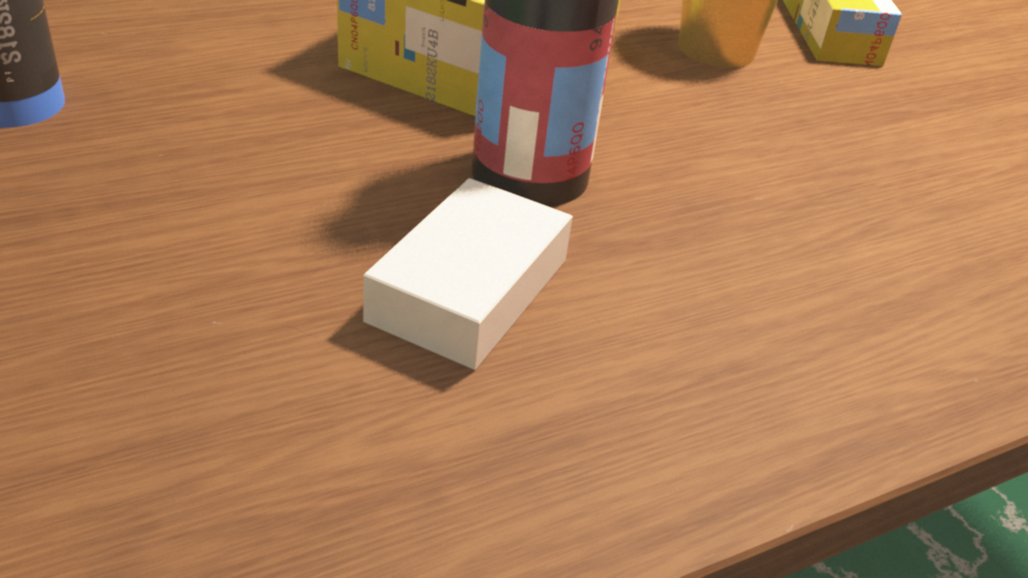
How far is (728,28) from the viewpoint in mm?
626

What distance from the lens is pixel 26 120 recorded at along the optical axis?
20.17 inches

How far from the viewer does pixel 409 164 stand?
519mm

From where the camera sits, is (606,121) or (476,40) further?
(606,121)

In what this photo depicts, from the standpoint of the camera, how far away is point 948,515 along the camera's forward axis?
132.7 centimetres

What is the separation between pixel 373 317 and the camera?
413 millimetres

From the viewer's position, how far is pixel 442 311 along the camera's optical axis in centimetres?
39.2

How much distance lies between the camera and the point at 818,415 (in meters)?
0.401

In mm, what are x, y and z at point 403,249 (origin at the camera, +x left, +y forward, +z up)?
(47, 417, 17)

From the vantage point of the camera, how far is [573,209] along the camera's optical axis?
1.644 feet

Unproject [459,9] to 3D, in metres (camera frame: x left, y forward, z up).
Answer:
(0.030, 0.531, 0.152)

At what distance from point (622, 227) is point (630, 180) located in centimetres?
4.6

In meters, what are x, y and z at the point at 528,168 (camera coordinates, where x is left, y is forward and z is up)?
(-0.007, 0.484, 0.060)

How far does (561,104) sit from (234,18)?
0.929 feet

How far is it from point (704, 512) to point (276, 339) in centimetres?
18.6

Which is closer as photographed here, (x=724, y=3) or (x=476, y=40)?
(x=476, y=40)

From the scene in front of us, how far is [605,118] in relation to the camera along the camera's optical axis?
1.897ft

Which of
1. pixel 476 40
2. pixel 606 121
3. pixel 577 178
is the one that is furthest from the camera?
pixel 606 121

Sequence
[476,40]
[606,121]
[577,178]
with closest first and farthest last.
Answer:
[577,178], [476,40], [606,121]

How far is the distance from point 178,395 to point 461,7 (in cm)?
26.7

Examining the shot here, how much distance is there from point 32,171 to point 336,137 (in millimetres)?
152

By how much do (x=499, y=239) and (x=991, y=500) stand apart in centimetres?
118.6
